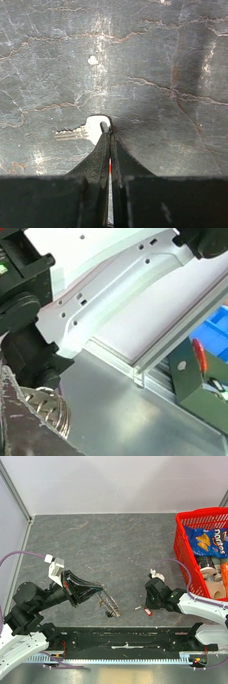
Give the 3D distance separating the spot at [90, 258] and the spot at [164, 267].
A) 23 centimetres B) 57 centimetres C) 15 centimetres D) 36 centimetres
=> C
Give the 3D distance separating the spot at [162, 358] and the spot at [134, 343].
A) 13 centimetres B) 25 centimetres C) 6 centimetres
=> C
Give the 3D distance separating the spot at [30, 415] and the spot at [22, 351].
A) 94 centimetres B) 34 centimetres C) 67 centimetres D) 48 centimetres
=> D
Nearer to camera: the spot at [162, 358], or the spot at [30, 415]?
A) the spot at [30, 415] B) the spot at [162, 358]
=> A
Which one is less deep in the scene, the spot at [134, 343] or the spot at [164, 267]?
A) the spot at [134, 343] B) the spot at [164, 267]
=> B
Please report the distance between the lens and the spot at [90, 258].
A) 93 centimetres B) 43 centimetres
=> B
